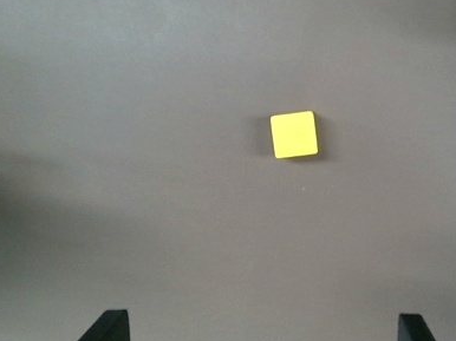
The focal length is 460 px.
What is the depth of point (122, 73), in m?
0.578
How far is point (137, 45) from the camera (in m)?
0.573
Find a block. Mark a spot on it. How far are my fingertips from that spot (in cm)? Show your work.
Where the fingertips would meet: pixel (268, 325), depth ≈ 16.4 cm
Block: pixel (295, 135), depth ≈ 53.3 cm
Ahead = object depth − fingertip depth = 53.3 − 16.4 = 36.9 cm
Right of the fingertips ≈ 0.8 cm
Down from the fingertips ≈ -8.7 cm
Total distance = √(ahead² + right² + down²) = √(36.9² + 0.8² + (-8.7)²) = 37.9 cm
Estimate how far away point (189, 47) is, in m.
0.569
